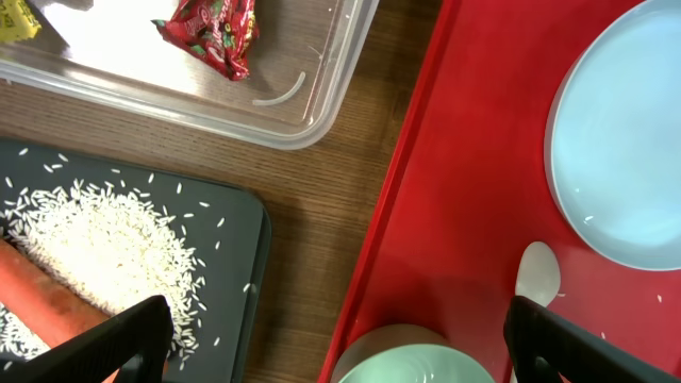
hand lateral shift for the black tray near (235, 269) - 7.1 cm to the left
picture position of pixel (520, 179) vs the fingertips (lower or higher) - higher
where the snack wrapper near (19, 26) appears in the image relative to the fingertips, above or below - above
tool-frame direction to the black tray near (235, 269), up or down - down
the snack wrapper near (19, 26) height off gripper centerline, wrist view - 7.1 cm up
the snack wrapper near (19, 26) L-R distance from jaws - 17.9 cm to the left
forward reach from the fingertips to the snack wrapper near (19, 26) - 14.2 cm
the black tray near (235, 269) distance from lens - 23.6 cm
